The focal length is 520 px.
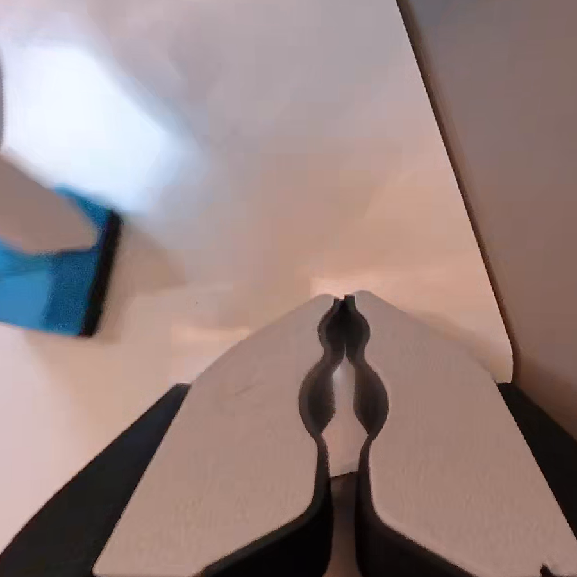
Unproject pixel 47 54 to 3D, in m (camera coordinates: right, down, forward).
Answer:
(-0.102, -0.101, 0.255)

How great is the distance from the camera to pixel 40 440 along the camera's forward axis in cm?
19.8

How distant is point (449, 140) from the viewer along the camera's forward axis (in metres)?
0.147

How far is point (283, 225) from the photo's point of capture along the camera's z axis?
168 mm

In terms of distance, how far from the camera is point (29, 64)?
26.0 cm

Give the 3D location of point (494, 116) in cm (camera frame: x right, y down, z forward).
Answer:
(5.9, -4.7, 14.2)

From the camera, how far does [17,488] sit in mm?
199

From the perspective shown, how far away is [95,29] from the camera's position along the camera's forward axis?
242 mm

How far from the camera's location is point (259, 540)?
2.58 inches

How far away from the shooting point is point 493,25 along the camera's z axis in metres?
0.149

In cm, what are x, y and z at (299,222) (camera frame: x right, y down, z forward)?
(0.6, -2.0, 16.5)

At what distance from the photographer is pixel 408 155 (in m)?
0.152
